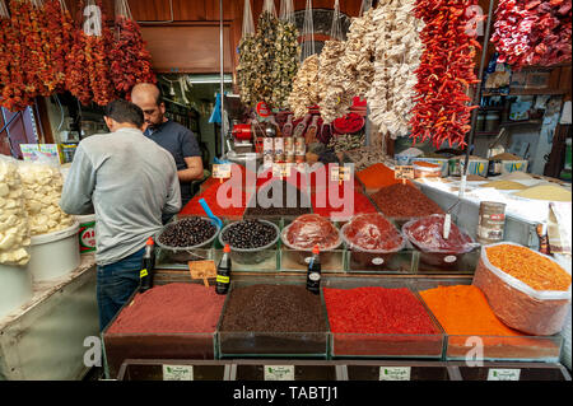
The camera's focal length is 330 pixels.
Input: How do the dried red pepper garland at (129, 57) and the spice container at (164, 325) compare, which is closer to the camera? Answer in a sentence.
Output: The spice container is the nearer one.
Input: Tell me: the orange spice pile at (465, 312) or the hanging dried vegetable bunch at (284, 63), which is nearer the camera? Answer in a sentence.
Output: It's the orange spice pile.
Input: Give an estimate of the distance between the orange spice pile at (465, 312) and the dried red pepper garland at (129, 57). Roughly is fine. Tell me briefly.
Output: Looks like 224 centimetres.
